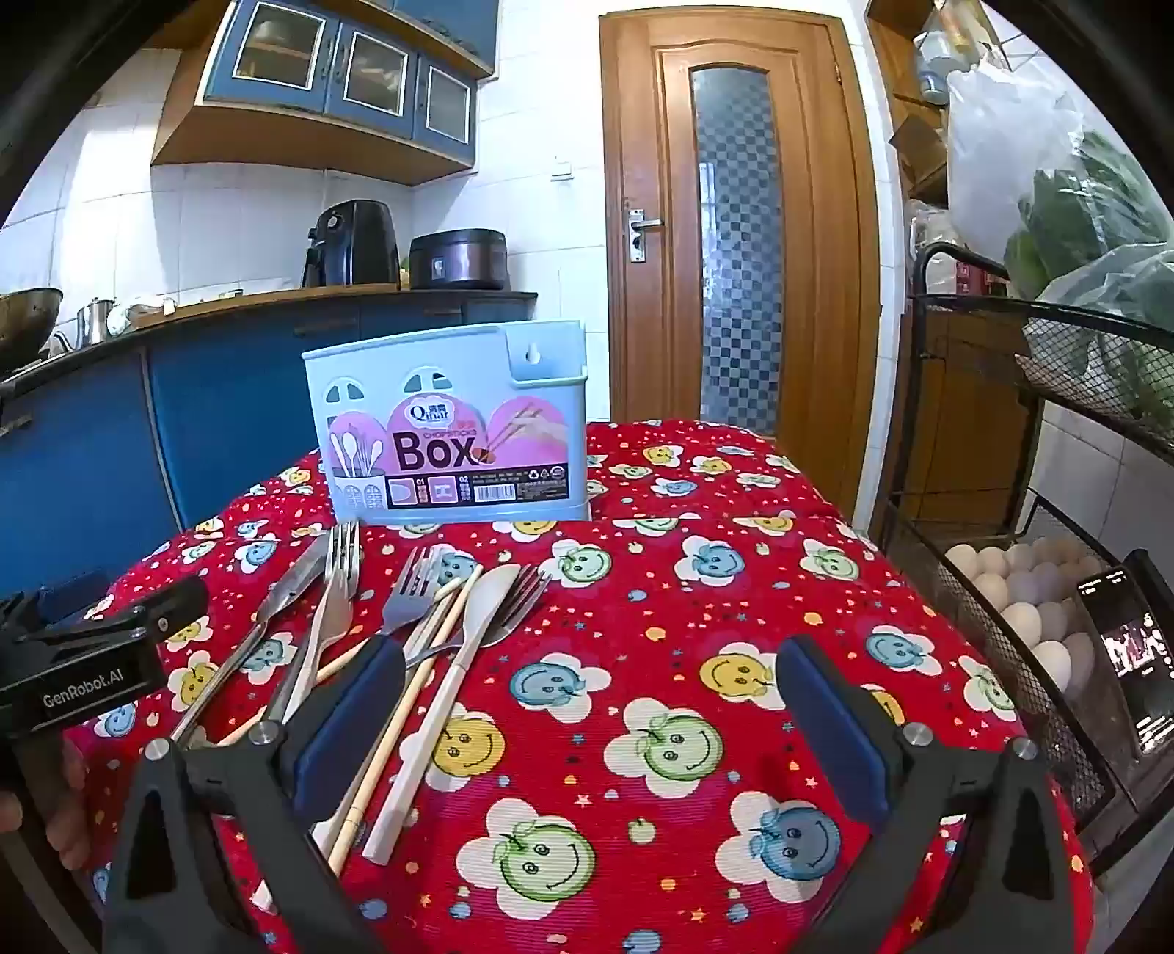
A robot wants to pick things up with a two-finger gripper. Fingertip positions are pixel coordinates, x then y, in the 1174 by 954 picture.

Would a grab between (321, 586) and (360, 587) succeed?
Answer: Yes

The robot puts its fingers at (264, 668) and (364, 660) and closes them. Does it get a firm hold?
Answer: No

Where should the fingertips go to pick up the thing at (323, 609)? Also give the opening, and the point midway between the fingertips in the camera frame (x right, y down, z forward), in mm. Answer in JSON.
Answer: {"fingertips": [[314, 601], [358, 599]], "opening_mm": 27, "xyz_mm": [-129, 46, 201]}

